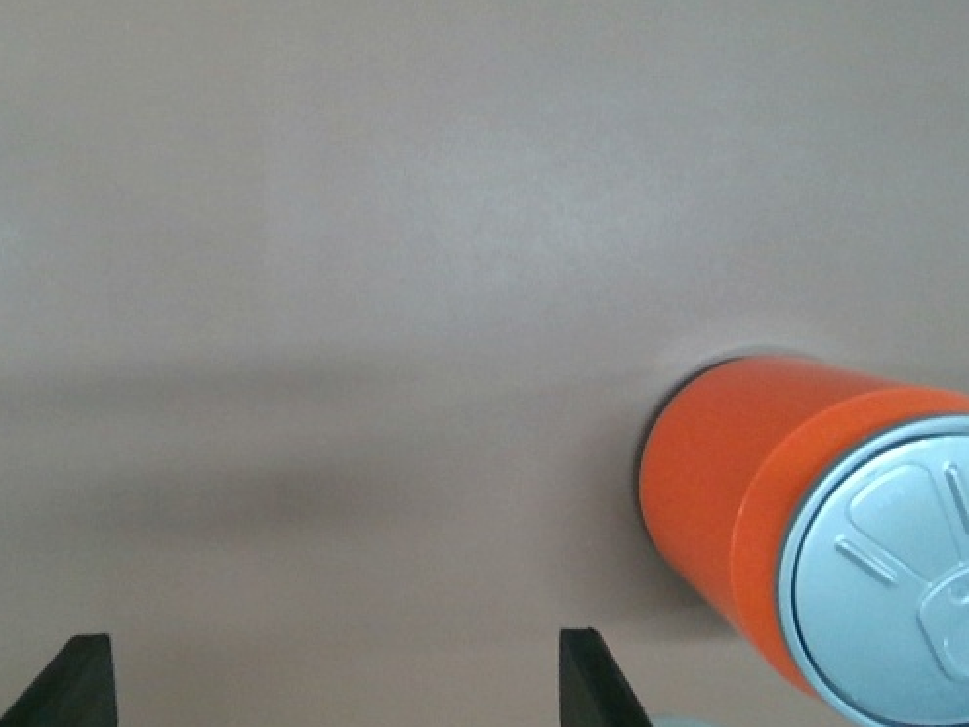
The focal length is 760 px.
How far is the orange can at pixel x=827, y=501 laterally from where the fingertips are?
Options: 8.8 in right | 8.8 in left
8.8 in right
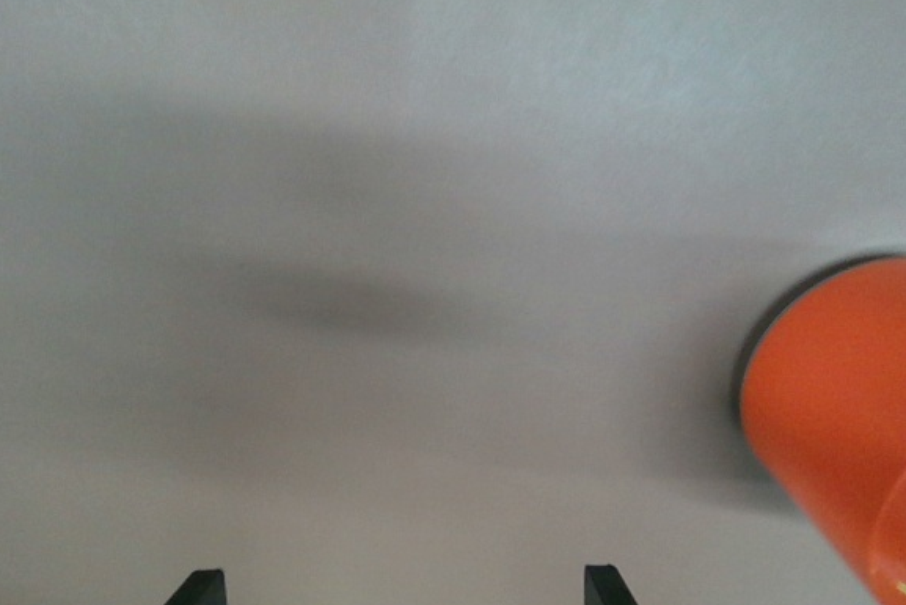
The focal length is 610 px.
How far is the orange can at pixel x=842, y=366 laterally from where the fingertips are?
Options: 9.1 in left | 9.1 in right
9.1 in right
